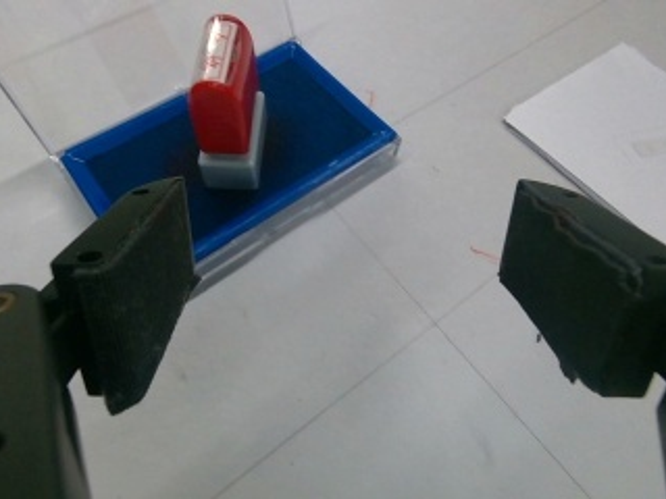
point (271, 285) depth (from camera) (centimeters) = 19.2
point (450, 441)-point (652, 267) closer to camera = point (652, 267)
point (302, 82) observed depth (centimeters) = 23.0
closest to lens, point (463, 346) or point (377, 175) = point (463, 346)
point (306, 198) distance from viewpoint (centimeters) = 20.1
